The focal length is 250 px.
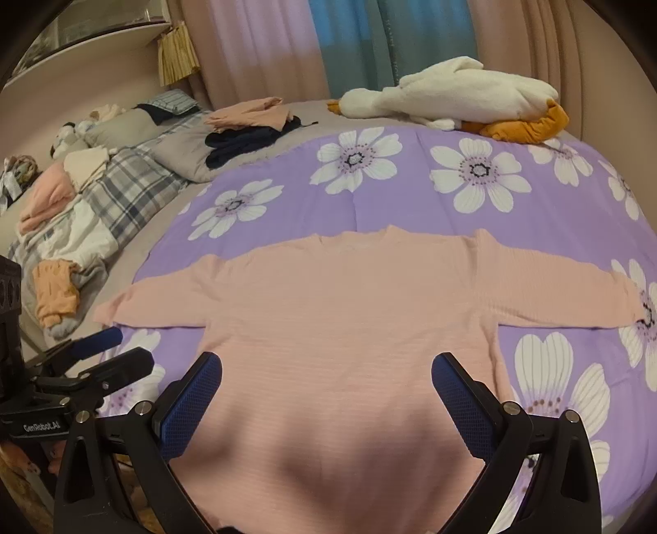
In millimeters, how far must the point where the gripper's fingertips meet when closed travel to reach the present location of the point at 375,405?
127

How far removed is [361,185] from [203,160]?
0.648m

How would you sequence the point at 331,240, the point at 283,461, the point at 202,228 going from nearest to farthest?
the point at 283,461
the point at 331,240
the point at 202,228

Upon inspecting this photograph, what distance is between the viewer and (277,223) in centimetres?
48.8

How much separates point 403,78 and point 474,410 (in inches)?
33.02

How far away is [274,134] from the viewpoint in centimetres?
68.7

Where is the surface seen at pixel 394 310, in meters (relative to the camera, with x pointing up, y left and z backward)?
(-0.033, -0.078, -0.288)

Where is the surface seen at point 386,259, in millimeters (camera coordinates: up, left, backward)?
(33, -82, -348)

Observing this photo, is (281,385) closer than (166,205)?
Yes

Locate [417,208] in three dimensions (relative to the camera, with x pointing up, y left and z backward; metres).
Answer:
(0.135, -0.163, -0.425)

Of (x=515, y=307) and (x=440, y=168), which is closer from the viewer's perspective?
(x=515, y=307)

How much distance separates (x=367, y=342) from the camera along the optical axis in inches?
10.57

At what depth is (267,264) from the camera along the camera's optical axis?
1.305ft

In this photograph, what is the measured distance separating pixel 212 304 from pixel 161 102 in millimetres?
1323

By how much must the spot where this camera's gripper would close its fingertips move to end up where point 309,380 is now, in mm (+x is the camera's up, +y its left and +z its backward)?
(-65, 20, -120)

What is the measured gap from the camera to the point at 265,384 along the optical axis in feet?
0.832

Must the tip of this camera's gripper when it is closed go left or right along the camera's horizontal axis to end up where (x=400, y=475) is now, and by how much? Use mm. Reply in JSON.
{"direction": "right", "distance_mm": 61}

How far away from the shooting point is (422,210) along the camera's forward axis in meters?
0.417

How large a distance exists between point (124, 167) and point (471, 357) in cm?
109.8

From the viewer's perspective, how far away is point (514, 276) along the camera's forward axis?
0.904 ft

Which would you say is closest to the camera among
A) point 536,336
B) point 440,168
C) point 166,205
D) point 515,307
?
point 536,336

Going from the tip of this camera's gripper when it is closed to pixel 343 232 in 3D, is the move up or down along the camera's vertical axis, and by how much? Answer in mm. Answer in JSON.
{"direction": "up", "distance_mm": 117}

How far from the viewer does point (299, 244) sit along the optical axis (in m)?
0.411

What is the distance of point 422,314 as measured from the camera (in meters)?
0.275

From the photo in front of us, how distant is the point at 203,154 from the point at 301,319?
2.769 ft

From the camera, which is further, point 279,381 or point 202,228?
point 202,228

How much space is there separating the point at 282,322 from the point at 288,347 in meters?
0.038
